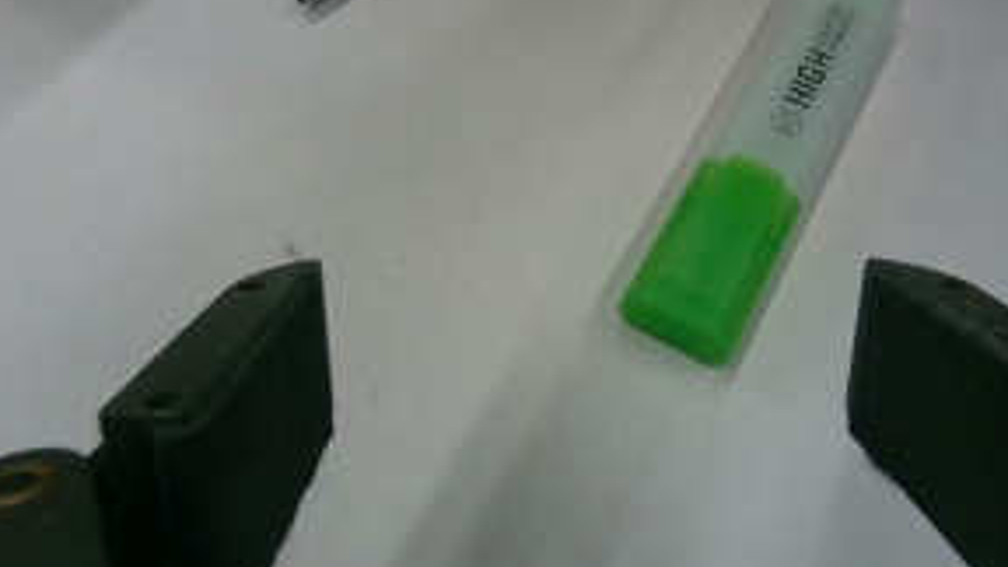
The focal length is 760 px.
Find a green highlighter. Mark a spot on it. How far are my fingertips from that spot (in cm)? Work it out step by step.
Where the fingertips would meet: at (596, 302), depth ≈ 11.4 cm
Green highlighter: at (761, 166), depth ≈ 16.3 cm
Forward = object depth − fingertip depth = 16.3 − 11.4 = 4.9 cm
Right of the fingertips ≈ 3.9 cm
Down from the fingertips ≈ -2.6 cm
Straight-line distance = √(forward² + right² + down²) = √(4.9² + 3.9² + (-2.6)²) = 6.8 cm
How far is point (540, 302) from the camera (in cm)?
16.2
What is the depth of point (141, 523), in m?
0.061
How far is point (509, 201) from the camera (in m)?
0.174
